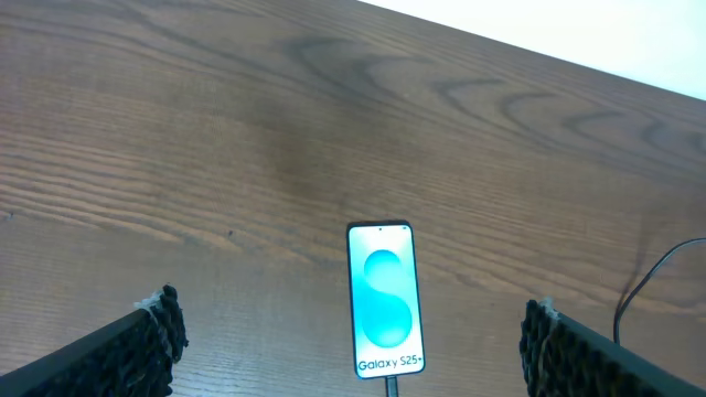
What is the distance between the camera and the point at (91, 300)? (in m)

about 0.33 meters

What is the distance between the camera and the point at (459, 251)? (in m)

about 0.42 meters

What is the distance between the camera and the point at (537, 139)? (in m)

about 0.49 meters

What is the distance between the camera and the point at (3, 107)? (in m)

about 0.36 meters

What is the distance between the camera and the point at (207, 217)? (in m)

about 0.37 meters

